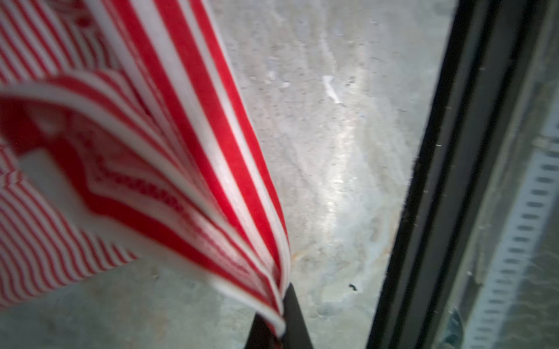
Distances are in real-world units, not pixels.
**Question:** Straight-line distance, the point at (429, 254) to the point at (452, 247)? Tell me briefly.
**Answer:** About 2.3 centimeters apart.

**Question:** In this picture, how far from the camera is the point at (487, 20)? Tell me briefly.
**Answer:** About 14.9 centimeters from the camera.

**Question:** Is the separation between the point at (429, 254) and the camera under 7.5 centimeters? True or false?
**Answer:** false

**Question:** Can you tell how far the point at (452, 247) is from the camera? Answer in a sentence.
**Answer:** I'd estimate 18.6 centimeters.

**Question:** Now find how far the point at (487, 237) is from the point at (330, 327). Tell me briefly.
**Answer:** About 17.2 centimeters apart.

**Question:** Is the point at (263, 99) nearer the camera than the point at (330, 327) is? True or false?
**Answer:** true

